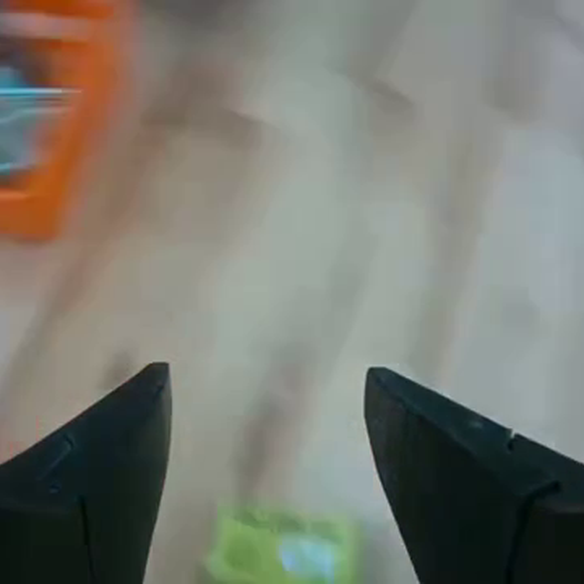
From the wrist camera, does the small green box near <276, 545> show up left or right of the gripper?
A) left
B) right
B
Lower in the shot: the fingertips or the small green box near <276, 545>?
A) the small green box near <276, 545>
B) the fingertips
A
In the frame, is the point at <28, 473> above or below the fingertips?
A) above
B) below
B
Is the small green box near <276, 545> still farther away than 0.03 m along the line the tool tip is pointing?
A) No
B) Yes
B
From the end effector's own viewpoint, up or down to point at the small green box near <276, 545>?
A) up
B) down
B
